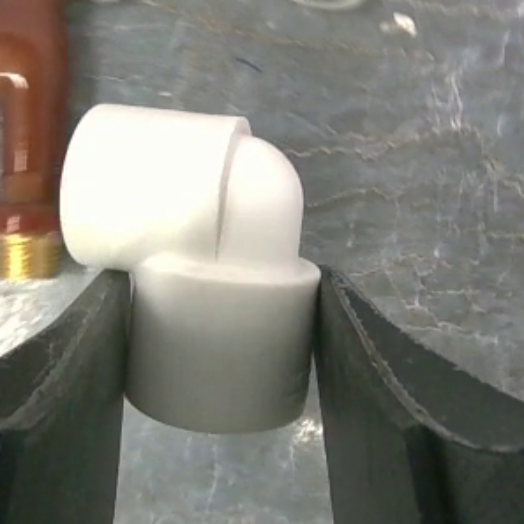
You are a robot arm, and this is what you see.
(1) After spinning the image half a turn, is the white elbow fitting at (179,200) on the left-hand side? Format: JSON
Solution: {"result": "no"}
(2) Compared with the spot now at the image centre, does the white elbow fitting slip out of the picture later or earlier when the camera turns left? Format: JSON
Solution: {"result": "later"}
